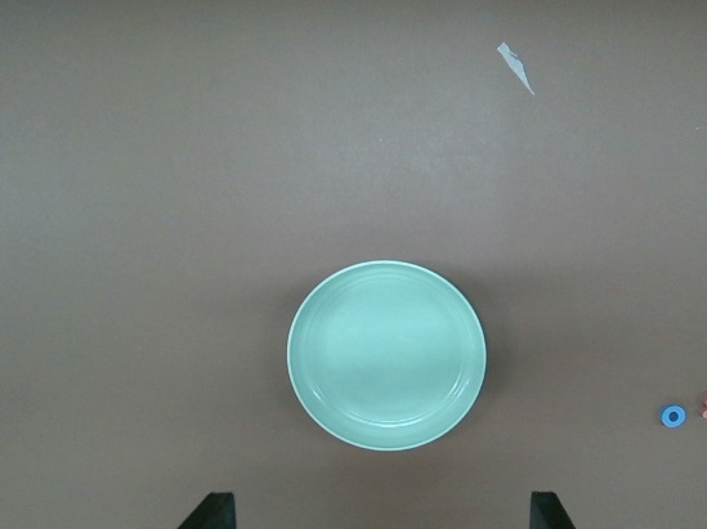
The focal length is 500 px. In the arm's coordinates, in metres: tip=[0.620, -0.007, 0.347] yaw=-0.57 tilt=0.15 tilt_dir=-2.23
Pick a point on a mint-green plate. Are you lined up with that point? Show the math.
Mint-green plate: pixel (388, 348)
Where the gripper would land: (410, 294)
Error right in the image ≈ -0.024 m
Error up in the image ≈ -0.056 m
Image right, in the arm's axes = (cos(yaw), sin(yaw)) = (cos(-0.57), sin(-0.57)) = (0.842, -0.540)
Image up, in the arm's axes = (-sin(yaw), cos(yaw)) = (0.540, 0.842)
Move = error right * image right + error up * image up = -0.024 * (0.842, -0.540) + (-0.056) * (0.540, 0.842) = (-0.050, -0.034) m
Goal = tip + move = (0.620, -0.007) + (-0.050, -0.034) = (0.570, -0.041) m
Distance to move = sqrt((-0.050)^2 + (-0.034)^2) = 0.060 m
Lined up (within 0.02 m)? 0.060 >= 0.02, so no
